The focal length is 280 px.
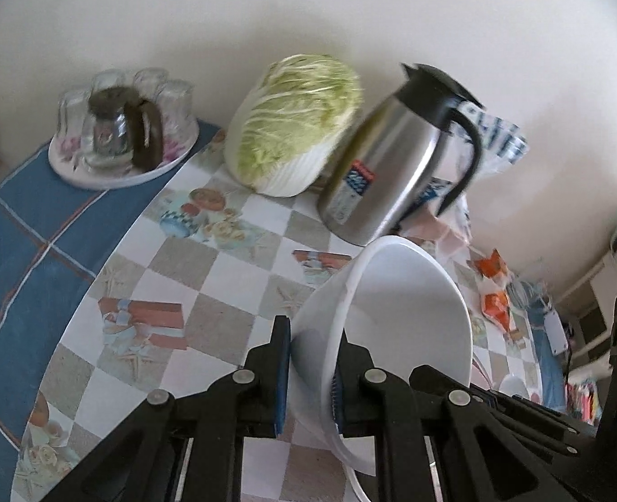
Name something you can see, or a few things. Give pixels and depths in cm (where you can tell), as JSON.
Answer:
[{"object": "white bowl", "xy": [405, 313], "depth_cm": 16.2}, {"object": "blue cloth", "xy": [13, 259]}]

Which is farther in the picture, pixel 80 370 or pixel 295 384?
pixel 80 370

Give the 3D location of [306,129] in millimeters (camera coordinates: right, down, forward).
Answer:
(-2, -141, 298)

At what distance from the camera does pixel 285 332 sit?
10.4 centimetres

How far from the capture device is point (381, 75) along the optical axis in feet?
1.231

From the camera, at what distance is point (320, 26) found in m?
0.330

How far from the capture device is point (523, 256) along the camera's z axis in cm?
57.2

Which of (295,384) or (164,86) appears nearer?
(295,384)

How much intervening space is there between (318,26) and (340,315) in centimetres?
44.5

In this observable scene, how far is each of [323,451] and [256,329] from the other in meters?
0.146

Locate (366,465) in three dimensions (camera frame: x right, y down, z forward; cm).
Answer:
(2.4, 8.7, 8.5)

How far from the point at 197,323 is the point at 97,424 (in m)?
0.150

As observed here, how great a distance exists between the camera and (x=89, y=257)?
0.788 feet

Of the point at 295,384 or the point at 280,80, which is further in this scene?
the point at 280,80

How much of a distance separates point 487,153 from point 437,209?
127 millimetres

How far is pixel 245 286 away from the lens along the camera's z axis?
30.5 centimetres

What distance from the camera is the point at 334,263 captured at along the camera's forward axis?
38.0 centimetres

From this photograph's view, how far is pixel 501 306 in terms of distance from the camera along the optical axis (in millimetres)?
419
